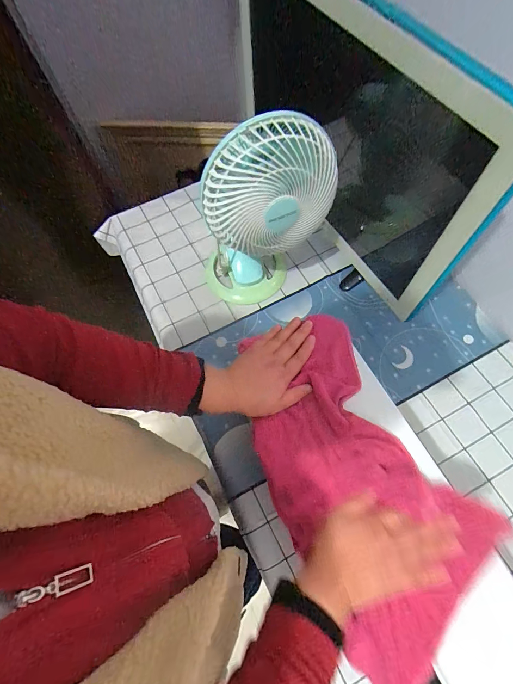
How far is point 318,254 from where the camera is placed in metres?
0.734

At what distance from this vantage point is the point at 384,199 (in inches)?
26.51

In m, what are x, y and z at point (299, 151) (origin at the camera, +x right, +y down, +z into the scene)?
(0.057, -0.251, 0.442)

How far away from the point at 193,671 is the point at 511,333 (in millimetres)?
720

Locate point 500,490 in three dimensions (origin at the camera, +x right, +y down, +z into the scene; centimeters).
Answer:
(39.7, 24.0, 51.9)

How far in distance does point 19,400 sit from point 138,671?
171mm

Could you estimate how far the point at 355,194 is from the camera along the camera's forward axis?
67.0 centimetres

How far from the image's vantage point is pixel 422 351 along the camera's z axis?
24.76 inches

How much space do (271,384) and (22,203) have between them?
78.8 centimetres

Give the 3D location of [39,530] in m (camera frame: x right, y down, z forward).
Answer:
(-0.121, 0.105, 0.181)

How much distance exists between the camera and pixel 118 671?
15.3cm

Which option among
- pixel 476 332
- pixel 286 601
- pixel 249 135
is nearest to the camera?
pixel 286 601

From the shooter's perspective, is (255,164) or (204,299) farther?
(204,299)

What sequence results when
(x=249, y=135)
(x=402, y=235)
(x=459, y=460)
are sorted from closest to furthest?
1. (x=249, y=135)
2. (x=459, y=460)
3. (x=402, y=235)

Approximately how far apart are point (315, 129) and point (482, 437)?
0.556 meters

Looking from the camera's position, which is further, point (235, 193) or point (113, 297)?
point (113, 297)

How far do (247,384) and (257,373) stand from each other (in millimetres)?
24

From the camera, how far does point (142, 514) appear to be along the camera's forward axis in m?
0.248

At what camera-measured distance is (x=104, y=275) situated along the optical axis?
3.232 feet

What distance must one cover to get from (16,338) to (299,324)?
35.0 centimetres

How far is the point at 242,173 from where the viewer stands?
0.438 metres

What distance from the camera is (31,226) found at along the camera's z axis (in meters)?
0.855

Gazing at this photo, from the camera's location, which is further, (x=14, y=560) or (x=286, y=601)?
(x=286, y=601)
